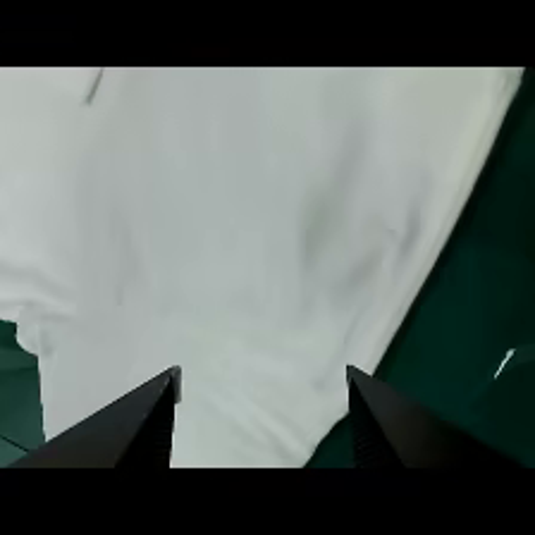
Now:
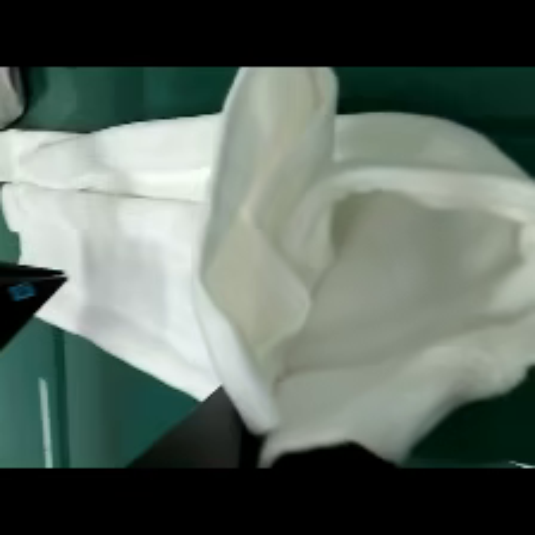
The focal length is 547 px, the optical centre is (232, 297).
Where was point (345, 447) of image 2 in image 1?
on the gripper
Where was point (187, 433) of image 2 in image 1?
on the gripper
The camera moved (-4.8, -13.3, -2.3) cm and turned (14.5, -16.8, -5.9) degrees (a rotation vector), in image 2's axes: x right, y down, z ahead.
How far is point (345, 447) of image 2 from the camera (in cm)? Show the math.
In image 1: it moves with the camera, so can't triangulate
Depth by eye: about 11.2 cm
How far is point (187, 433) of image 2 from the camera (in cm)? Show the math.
In image 1: it moves with the camera, so can't triangulate
Depth by eye: about 11.9 cm
